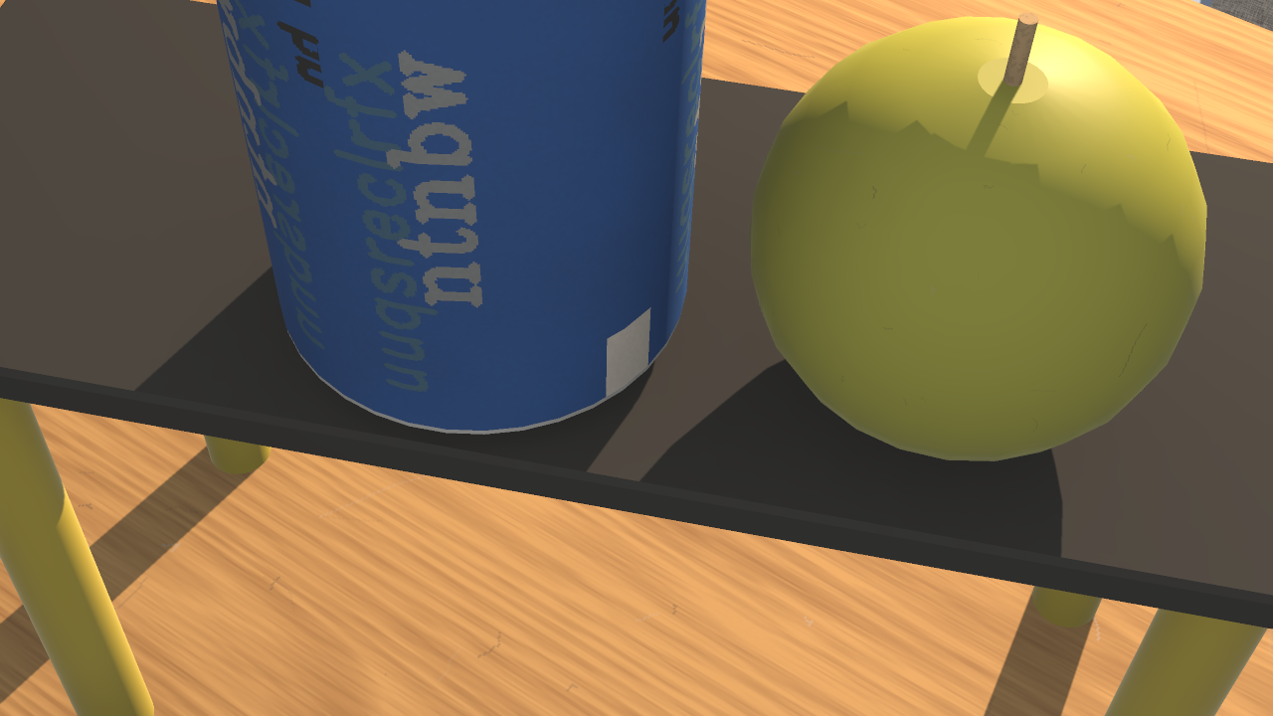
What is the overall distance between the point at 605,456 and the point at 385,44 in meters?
0.082

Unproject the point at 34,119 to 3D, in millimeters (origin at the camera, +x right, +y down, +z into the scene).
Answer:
(-109, -43, 295)

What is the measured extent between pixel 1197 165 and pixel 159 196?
0.604 feet

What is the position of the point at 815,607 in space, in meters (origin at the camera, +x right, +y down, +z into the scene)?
(0.043, 0.060, 0.391)

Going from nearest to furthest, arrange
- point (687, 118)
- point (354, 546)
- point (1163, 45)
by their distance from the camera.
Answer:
point (687, 118) → point (354, 546) → point (1163, 45)

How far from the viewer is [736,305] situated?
0.885 ft

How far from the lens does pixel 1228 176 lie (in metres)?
0.293

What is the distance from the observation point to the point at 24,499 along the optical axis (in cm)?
29.4

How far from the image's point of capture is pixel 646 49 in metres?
0.204

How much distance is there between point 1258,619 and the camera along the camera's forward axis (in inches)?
9.41

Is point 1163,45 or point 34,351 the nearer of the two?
point 34,351

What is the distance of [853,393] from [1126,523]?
5.1cm

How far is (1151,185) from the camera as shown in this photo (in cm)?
21.3

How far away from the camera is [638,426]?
0.830 feet

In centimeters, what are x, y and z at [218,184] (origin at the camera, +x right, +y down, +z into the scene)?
(-7.3, -3.0, 28.5)

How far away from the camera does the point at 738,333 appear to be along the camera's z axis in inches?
10.47

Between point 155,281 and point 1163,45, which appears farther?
point 1163,45

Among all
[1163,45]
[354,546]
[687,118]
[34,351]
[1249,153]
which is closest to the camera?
[687,118]

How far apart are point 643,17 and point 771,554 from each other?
0.222 m

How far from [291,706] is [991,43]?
23.0cm

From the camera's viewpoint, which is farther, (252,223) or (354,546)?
(354,546)

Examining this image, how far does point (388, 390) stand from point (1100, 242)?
0.339ft

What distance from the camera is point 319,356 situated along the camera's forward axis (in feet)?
0.810
